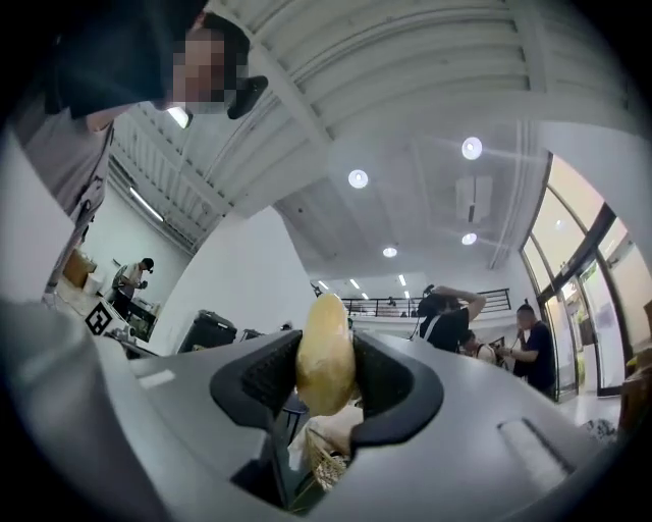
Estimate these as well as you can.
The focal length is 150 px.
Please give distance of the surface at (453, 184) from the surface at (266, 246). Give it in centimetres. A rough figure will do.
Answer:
537 centimetres
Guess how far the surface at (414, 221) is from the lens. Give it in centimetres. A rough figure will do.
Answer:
512 centimetres
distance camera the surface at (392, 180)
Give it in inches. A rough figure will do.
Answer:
165 inches
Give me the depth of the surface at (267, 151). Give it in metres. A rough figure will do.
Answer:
1.36 metres
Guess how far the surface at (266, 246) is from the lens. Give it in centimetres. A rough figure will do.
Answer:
309 centimetres
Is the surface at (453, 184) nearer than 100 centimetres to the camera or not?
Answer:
Nope
